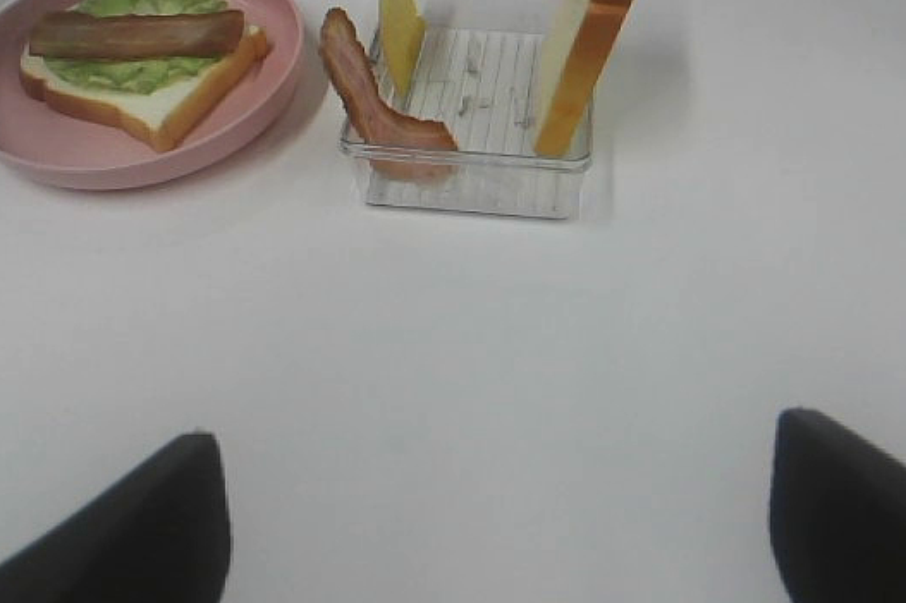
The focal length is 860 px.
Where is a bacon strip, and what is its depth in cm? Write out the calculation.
Location: (71, 35)
Opposite edges: (30, 35), (241, 35)
Span in the image = 241 - 30 = 211 px
Physical span ≈ 12.7 cm
Depth = focal length × physical span / span in the image = 860 × 12.7 / 211 = 51.8 cm
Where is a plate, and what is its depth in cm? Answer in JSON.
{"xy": [57, 150], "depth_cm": 51.2}
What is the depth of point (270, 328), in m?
0.433
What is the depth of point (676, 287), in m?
0.448
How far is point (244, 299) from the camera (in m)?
0.445
